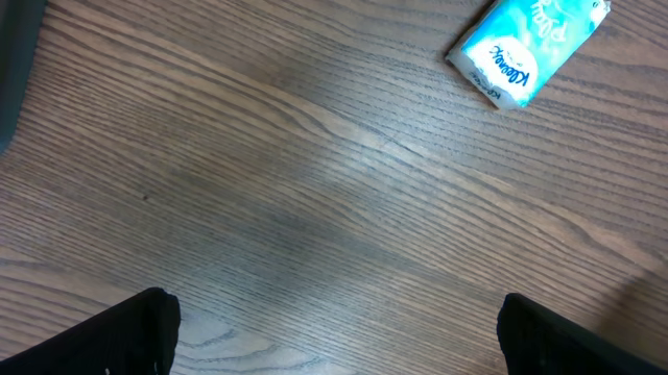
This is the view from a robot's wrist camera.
Check whether the tissue pack at (520, 43) sits less than 9 in away from the jaw tips. (Y/N) -> Y.
